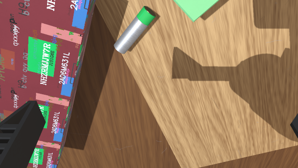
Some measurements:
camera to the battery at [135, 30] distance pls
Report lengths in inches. Approximately 8.3 inches
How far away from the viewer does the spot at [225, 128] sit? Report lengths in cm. Approximately 32.6 centimeters
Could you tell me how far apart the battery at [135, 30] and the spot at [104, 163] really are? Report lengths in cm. Approximately 25.0 centimeters
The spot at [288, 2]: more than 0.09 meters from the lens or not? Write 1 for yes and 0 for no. 1
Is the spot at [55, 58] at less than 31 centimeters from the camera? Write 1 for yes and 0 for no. 1
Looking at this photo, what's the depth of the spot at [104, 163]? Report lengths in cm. Approximately 37.2 centimeters
